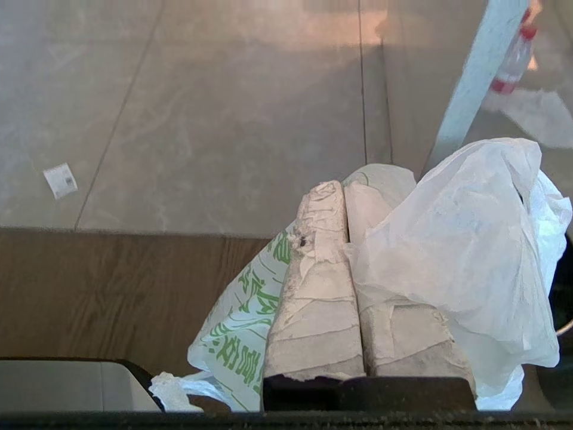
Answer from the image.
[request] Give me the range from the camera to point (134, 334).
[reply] Roughly 71.0 cm.
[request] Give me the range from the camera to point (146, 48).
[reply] Roughly 111.9 cm.
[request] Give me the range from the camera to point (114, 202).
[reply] Roughly 85.4 cm.
